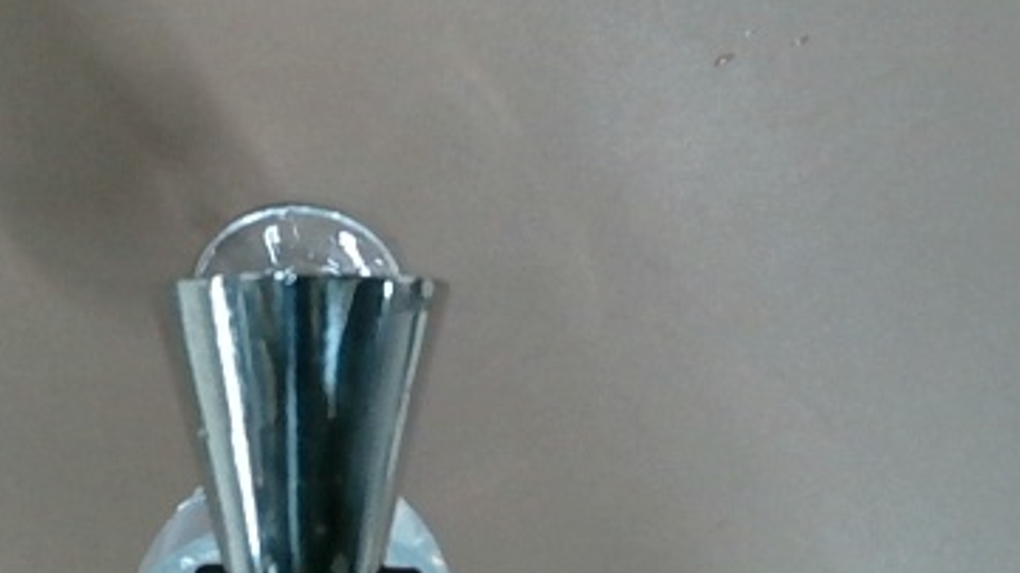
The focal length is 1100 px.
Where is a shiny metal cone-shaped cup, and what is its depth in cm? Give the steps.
Pixel: (298, 345)
Edge pixels: (197, 413), (397, 452)
Size in pixels = sqrt((397 - 197)^2 + (452 - 413)^2) = 204 px
True size: about 2.5 cm
Depth = focal length * true size / size in pixels = 1100 * 2.5 / 204 = 13.5 cm
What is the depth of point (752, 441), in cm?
41.1
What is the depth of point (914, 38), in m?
0.327
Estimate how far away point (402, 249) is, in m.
0.359
